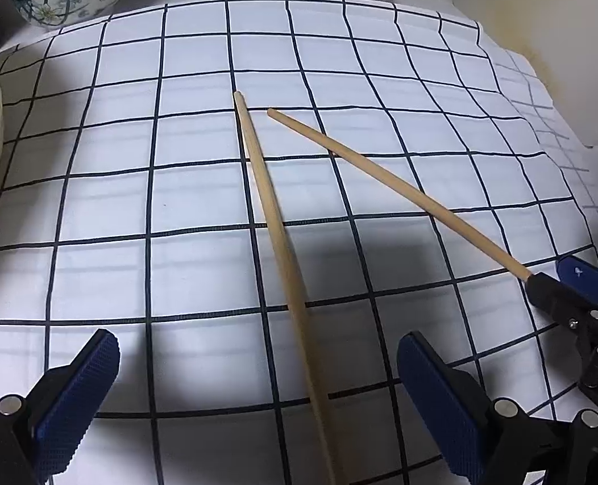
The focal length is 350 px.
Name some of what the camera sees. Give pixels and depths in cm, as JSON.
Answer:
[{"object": "checked cloth", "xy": [145, 168], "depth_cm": 16.2}]

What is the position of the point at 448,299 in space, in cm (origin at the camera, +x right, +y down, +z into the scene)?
(7.2, 2.7, 15.6)

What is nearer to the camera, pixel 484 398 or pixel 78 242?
pixel 484 398

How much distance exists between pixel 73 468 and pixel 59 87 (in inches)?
8.98

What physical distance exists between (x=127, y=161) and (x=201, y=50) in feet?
0.341

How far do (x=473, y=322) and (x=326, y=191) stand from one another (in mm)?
99

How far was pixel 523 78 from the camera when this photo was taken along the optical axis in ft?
0.878

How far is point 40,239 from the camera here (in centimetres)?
13.4

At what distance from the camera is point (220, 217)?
156 millimetres

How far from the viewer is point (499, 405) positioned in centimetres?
6.9

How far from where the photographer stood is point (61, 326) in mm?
119

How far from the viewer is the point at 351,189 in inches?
6.88

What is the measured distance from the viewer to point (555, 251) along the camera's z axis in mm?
182

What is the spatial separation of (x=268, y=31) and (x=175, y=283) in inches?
7.61

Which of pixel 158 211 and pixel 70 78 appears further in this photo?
pixel 70 78

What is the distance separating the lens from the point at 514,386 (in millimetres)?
139

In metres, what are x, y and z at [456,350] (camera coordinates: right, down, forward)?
(0.074, 0.049, 0.144)

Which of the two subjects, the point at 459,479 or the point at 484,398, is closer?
the point at 484,398
